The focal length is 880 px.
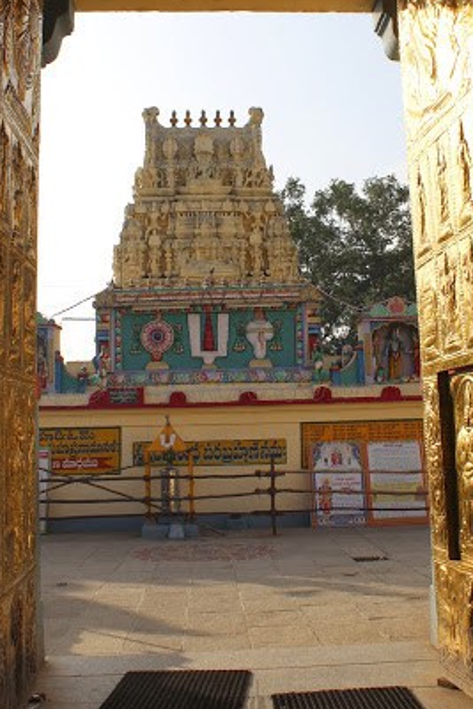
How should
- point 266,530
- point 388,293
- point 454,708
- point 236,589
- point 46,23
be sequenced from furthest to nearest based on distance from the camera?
point 388,293
point 266,530
point 236,589
point 46,23
point 454,708

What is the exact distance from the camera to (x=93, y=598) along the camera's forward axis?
764 centimetres

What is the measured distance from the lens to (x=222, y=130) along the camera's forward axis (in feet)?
82.6

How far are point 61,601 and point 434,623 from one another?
3.48m

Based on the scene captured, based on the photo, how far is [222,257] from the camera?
930 inches

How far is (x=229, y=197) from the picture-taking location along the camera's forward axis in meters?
24.2

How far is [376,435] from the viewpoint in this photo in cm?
1408

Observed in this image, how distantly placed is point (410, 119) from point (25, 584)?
10.7ft

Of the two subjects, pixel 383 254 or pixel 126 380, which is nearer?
pixel 126 380

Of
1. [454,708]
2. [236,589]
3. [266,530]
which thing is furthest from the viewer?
[266,530]

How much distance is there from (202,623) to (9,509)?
2.65 m

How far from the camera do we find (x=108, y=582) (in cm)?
853

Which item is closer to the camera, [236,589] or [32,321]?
[32,321]

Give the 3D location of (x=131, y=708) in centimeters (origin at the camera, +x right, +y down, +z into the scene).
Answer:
(-49, 166, 434)

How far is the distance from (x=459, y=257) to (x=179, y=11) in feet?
9.98

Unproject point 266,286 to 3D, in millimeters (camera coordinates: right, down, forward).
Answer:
(694, -1574, 20178)

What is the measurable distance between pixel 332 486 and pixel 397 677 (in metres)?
8.91

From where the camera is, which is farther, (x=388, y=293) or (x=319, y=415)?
(x=388, y=293)

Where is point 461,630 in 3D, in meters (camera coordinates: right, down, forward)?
(1.09, 1.33, 4.37)

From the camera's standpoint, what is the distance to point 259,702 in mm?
4370

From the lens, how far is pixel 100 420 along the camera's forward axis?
569 inches

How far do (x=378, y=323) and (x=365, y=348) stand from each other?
158 cm

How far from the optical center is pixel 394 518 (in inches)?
524
